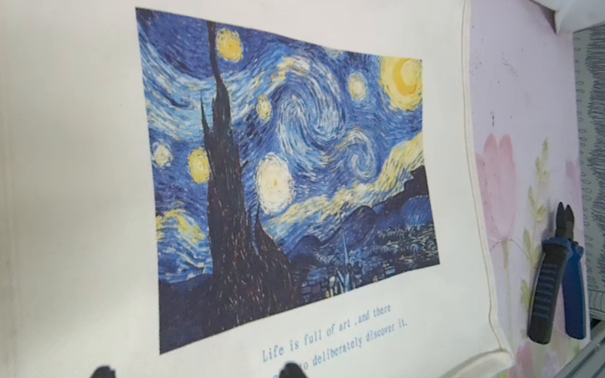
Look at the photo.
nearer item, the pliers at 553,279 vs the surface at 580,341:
the pliers at 553,279
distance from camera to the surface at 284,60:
22.6 centimetres
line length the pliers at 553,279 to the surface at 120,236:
48.0 centimetres
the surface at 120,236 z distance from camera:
15.3 centimetres
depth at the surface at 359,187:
27.0 centimetres
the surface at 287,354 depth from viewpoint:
21.7 centimetres
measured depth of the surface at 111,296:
15.0 centimetres
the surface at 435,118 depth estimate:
33.5 centimetres
